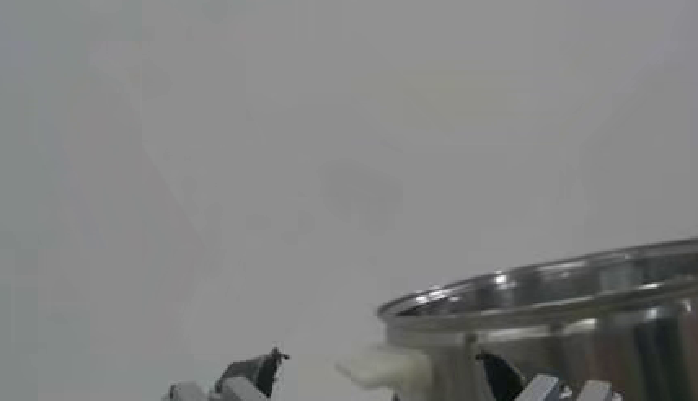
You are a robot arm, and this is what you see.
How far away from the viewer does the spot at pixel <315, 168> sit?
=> 72.0 cm
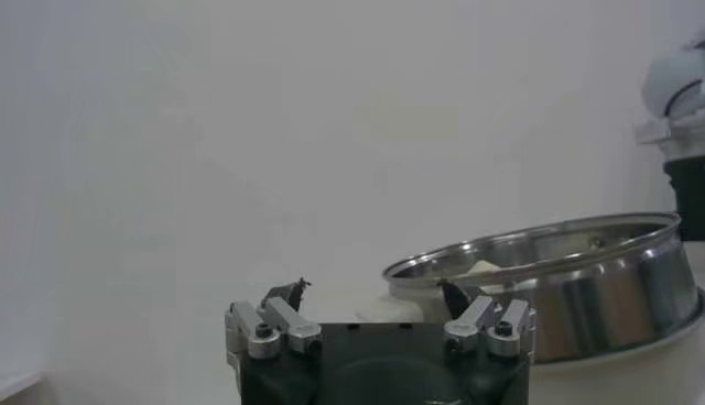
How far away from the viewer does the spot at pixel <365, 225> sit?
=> 71.5 cm
